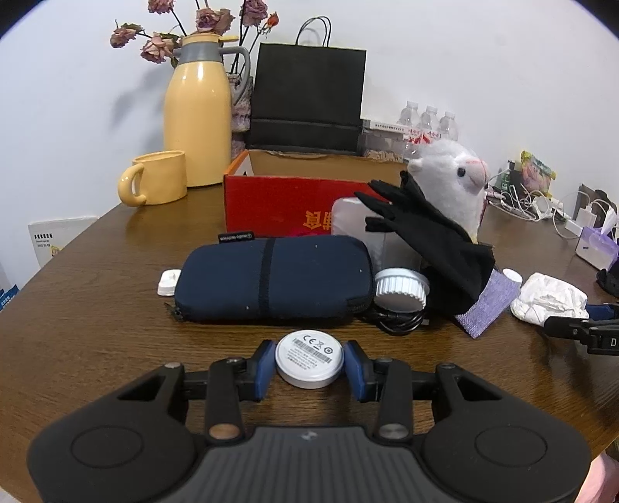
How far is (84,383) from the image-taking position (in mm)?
131

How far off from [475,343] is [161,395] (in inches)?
8.37

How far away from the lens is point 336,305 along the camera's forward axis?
176 mm

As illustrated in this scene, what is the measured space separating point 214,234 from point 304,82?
1.531ft

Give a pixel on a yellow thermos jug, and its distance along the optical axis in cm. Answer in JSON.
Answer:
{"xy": [197, 112], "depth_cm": 42.2}

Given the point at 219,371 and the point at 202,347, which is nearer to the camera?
the point at 219,371

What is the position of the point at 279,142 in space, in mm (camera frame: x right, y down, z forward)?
(-72, -318, 616)

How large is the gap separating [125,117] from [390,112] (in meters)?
0.769

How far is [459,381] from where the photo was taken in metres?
0.085

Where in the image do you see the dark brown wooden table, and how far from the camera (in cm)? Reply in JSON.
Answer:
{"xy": [97, 310], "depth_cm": 18.9}

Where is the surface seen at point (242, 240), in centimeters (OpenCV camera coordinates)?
(-5.2, -3.0, 21.9)

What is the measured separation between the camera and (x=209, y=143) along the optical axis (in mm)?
463

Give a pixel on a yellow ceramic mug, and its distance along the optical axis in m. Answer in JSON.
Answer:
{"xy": [159, 178], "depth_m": 0.386}

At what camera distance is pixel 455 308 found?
18.9 centimetres

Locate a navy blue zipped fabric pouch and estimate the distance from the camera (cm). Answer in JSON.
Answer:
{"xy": [271, 277], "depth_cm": 18.4}

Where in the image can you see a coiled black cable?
[399, 319]

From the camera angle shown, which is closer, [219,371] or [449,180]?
[219,371]

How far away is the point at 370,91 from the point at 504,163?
0.521 meters

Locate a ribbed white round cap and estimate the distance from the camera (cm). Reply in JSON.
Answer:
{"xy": [400, 288], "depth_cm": 17.9}

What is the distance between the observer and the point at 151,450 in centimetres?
4.7

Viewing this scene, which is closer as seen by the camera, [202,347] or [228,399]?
[228,399]

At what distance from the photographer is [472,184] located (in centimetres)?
18.2

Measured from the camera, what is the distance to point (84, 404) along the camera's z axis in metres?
0.119
